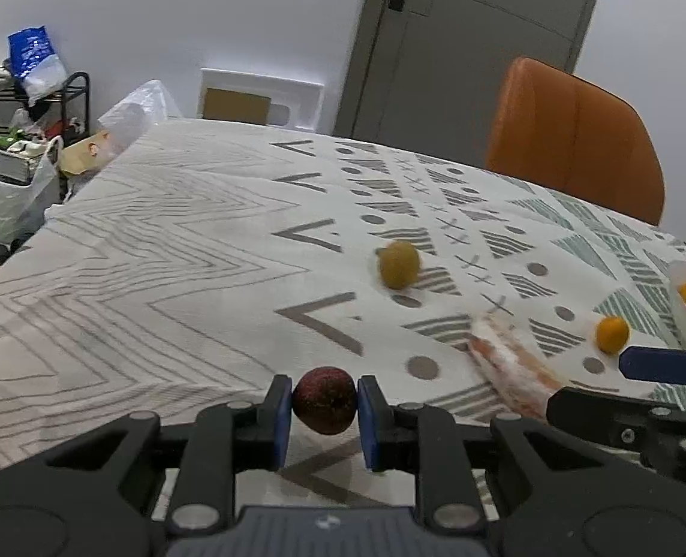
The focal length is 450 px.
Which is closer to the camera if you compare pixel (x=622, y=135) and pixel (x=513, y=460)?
Pixel (x=513, y=460)
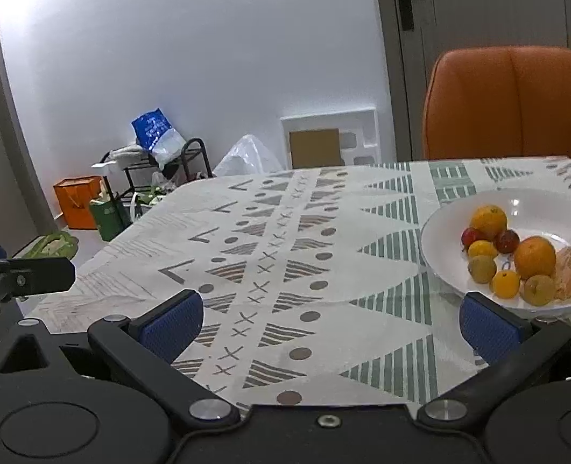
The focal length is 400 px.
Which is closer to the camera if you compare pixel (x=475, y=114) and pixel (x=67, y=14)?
Pixel (x=475, y=114)
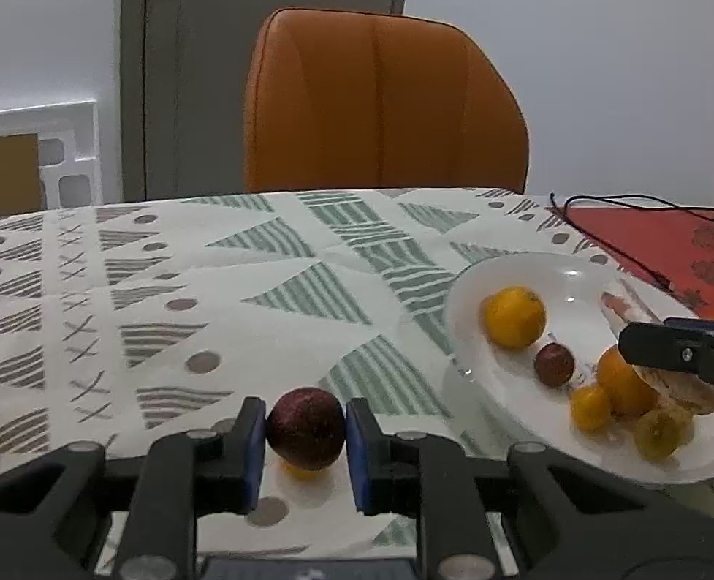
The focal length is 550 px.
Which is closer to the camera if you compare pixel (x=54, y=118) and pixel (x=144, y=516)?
Pixel (x=144, y=516)
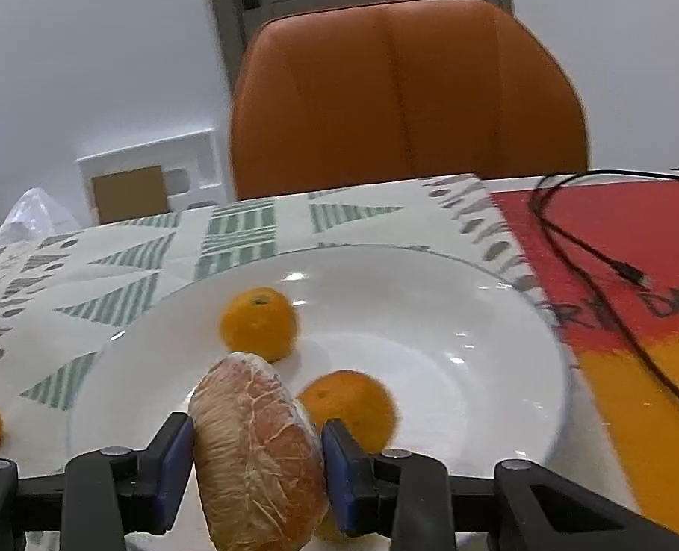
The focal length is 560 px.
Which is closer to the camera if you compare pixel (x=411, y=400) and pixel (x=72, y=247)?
Pixel (x=411, y=400)
